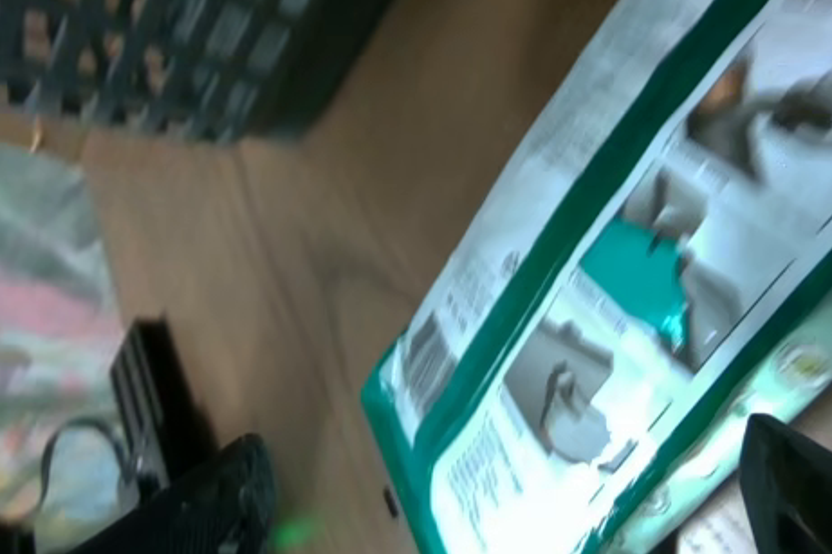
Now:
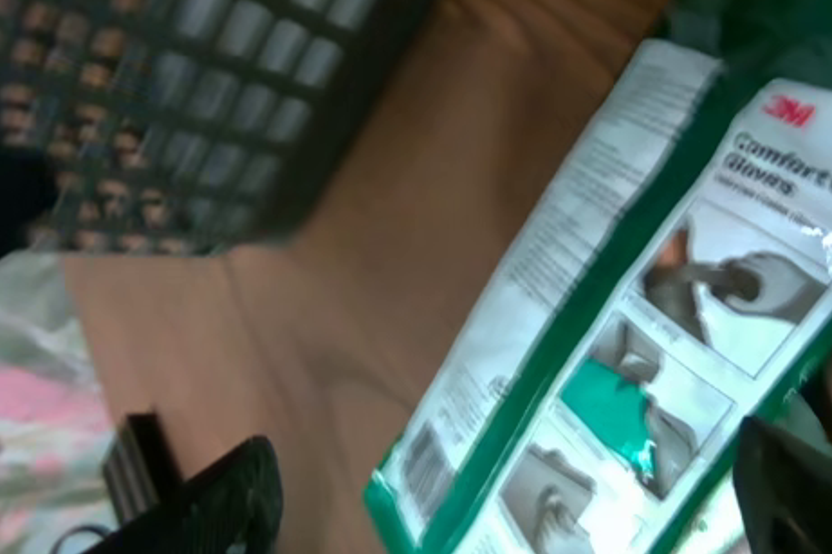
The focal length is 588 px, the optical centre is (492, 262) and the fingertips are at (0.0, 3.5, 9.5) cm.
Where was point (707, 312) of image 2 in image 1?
[767, 149]
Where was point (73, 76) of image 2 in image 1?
out of view
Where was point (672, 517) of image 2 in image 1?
[704, 395]
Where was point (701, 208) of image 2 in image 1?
[769, 31]
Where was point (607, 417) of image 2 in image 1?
[634, 283]
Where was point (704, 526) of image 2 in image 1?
[742, 411]
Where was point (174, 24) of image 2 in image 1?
out of view
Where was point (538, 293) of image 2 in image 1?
[563, 159]
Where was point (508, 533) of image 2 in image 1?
[508, 420]
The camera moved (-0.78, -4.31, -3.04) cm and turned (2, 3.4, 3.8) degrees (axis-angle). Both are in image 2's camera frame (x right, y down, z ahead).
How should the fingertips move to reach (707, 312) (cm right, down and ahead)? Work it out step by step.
In image 1: (767, 149)
Lens distortion: small
Without the rotation = (767, 149) rotated by (-2, -3.4, -3.8) degrees = (717, 156)
Parallax in y = 156 - 312 = -156 px
Pixels from centre = 156 - 262 = -106 px
Depth = (focal length * move down - pixels from centre * move ahead) / parallax = (588 * (-4.31) - (-106) * (-3.04)) / (-156) = (-2534.28 - 322.24) / (-156) = -2856.52 / (-156) = 18.3 cm
Right of the camera = (x - centre x) * depth / focal length = (707 - 492) * 18.3 / 588 = 6.7 cm
Down from the camera = (y - centre y) * depth / focal length = (312 - 262) * 18.3 / 588 = 1.6 cm
From the fingertips = (right, down, depth) - fingertips = (6.7, 1.6, 18.3) - (0.0, 3.5, 9.5) = (6.7, -1.9, 8.8) cm
Between the fingers? no
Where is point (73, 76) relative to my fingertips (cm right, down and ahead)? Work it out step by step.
In image 1: out of view, so can't triangulate
Depth by eye ~ 24.1 cm
Right of the camera ~ -17.5 cm
Down from the camera ~ -7.7 cm
From the fingertips = (right, down, depth) - fingertips = (-17.5, -7.7, 24.1) - (0.0, 3.5, 9.5) = (-17.5, -11.2, 14.6) cm
Between the fingers? no
